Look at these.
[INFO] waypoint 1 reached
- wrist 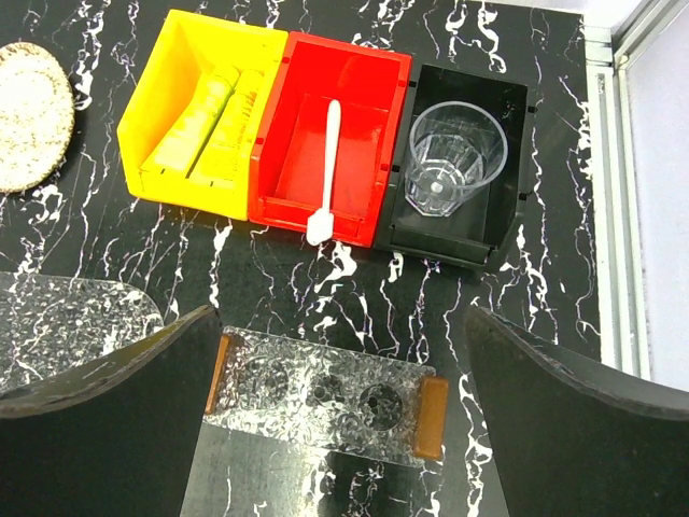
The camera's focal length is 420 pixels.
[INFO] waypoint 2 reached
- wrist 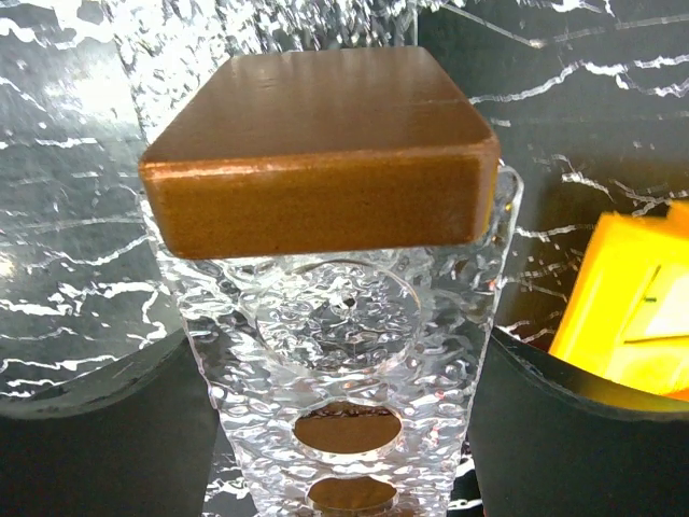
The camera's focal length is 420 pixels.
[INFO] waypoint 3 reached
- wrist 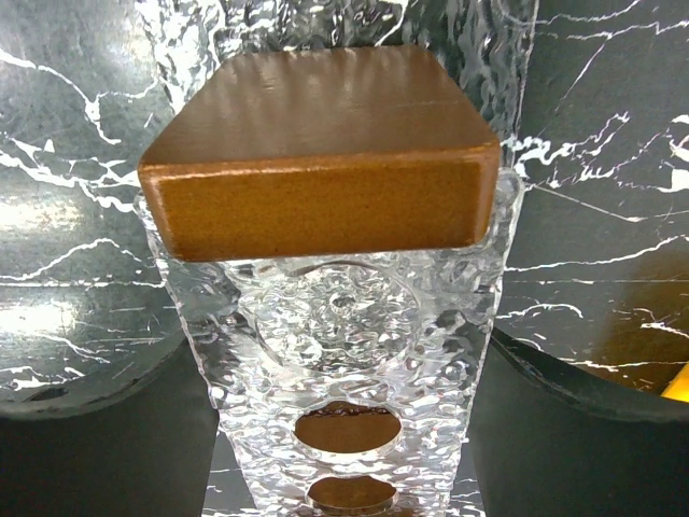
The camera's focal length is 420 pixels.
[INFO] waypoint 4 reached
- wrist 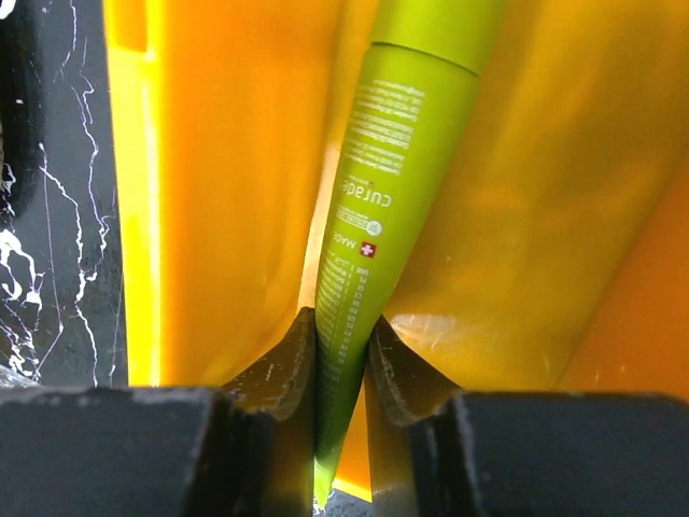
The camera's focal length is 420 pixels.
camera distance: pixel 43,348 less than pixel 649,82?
Nope
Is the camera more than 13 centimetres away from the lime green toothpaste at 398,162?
Nope
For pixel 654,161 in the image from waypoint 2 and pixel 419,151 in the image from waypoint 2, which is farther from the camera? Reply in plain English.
Pixel 654,161 in the image from waypoint 2, by depth.
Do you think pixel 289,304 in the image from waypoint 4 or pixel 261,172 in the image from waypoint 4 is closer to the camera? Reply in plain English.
Pixel 261,172 in the image from waypoint 4 is the nearer one.
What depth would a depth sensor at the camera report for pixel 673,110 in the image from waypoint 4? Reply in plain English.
About 10.7 centimetres from the camera.
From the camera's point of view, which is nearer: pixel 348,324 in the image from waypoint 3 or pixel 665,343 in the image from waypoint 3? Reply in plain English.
Closer: pixel 348,324 in the image from waypoint 3
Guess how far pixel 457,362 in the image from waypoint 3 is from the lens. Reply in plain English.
It's about 9.4 centimetres away.
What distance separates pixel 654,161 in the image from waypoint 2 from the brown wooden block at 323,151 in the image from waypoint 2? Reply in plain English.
It's about 21.3 centimetres.
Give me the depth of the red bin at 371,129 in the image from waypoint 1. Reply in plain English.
Close to 46.0 centimetres.
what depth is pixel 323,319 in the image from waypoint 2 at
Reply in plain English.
Its depth is about 9.4 centimetres.
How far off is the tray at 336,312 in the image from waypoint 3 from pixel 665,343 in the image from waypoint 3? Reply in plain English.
Best guess: 19.7 centimetres.
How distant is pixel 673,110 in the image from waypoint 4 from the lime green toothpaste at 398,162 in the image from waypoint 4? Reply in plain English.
I get 7.5 centimetres.
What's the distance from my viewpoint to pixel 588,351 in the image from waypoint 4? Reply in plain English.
Around 13.4 centimetres.
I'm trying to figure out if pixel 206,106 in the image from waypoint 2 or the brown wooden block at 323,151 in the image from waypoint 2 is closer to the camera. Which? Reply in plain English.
The brown wooden block at 323,151 in the image from waypoint 2 sits closer.
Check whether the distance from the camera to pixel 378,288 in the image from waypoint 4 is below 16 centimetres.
Yep
